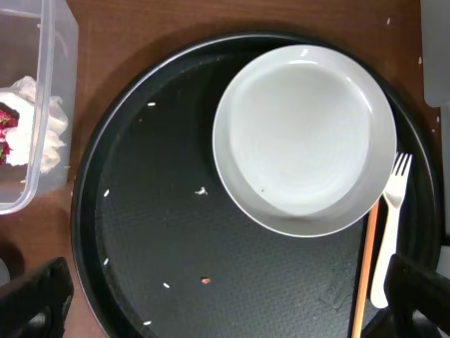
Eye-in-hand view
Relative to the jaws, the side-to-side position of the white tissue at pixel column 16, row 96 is 18 cm left.
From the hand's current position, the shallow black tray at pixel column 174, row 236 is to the left.
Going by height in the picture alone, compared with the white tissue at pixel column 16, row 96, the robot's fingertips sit lower.
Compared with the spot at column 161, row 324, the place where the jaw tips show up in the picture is higher.
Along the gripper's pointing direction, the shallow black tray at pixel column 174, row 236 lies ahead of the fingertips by 18 cm.
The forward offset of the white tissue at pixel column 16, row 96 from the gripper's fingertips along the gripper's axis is 20 cm.
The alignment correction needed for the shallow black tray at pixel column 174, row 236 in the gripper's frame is 5 cm left and 13 cm down.
